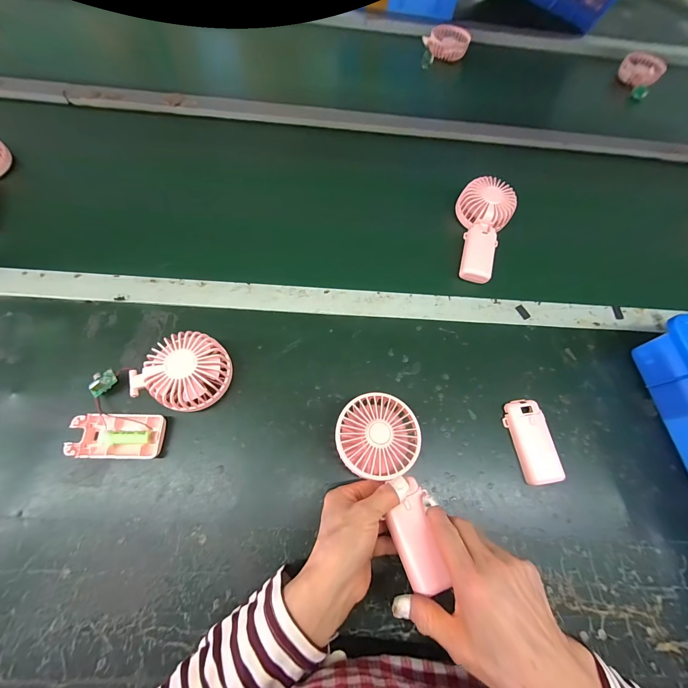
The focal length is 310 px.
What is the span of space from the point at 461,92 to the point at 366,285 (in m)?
0.560

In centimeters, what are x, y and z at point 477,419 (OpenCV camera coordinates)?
(16.4, 9.3, 38.5)

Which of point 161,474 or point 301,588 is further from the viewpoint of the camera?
point 161,474

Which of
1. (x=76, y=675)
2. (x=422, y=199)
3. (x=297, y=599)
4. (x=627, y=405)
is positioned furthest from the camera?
(x=422, y=199)

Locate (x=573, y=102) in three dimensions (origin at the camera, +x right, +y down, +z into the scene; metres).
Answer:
(0.589, -0.619, 0.805)

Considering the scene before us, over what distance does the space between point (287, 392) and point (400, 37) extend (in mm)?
867

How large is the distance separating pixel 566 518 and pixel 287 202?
65.0 cm

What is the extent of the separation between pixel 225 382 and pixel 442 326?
0.288 meters

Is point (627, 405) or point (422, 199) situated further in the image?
point (422, 199)

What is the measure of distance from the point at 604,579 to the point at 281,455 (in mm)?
366

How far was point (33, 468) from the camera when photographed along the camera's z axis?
33.1 centimetres

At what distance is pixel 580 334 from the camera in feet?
1.451

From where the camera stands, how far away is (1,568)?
29.0 cm

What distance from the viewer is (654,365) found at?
40.3 cm

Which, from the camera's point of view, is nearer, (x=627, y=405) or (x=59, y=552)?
(x=59, y=552)

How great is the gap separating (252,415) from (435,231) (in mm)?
451

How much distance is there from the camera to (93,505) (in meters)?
0.320

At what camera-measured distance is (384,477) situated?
30.9 centimetres

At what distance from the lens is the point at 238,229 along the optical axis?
1.939 feet

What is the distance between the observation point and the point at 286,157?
23.79 inches

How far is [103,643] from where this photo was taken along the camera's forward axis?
11.08 inches

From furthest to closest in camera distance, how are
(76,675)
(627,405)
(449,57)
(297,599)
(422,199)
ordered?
(449,57)
(422,199)
(627,405)
(76,675)
(297,599)

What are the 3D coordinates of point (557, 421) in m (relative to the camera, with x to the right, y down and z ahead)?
(0.267, 0.097, 0.391)
